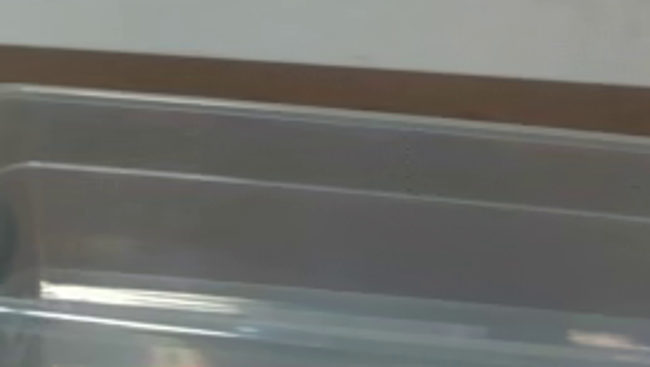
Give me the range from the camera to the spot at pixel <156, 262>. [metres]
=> 0.355 metres
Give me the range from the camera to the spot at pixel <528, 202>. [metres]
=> 0.344 metres
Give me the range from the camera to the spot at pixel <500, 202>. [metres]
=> 0.344 metres
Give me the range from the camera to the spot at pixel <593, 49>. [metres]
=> 0.624 metres
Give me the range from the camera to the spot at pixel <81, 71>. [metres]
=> 0.557 metres
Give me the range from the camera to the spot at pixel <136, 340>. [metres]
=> 0.218 metres
